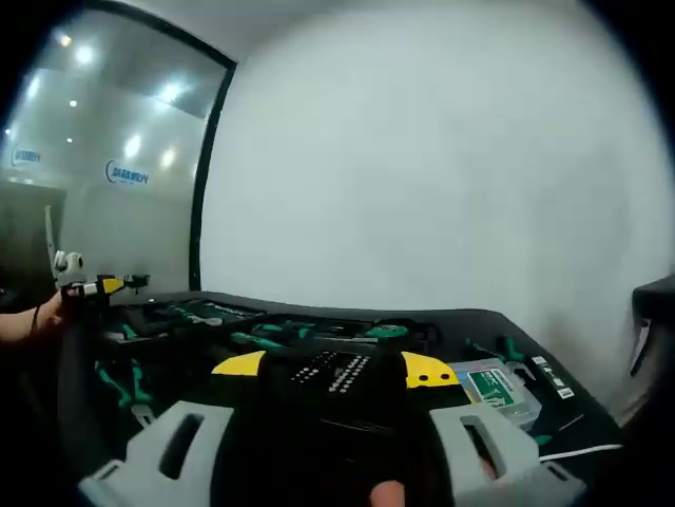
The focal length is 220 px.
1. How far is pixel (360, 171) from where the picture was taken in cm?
Approximately 64.5 cm
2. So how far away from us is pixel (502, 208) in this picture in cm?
Approximately 46.3 cm
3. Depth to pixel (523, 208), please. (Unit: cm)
Approximately 43.2 cm
